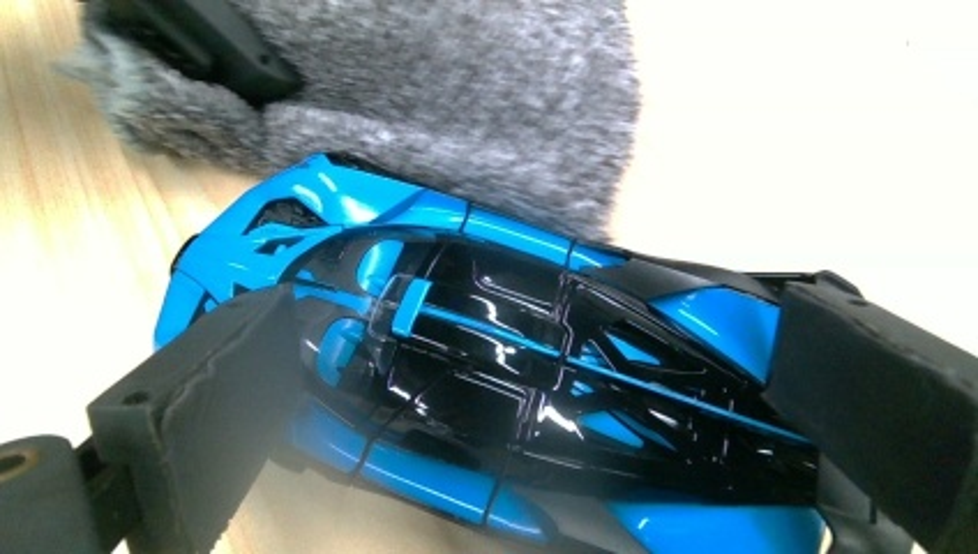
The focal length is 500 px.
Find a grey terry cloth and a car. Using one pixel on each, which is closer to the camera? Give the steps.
Grey terry cloth: at (474, 93), depth ≈ 12.1 cm
Car: at (533, 363), depth ≈ 9.2 cm
Compare the depths: 9.2 < 12.1
Closer: car
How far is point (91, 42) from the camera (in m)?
0.13
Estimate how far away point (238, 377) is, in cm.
6.8
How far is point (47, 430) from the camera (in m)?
0.11
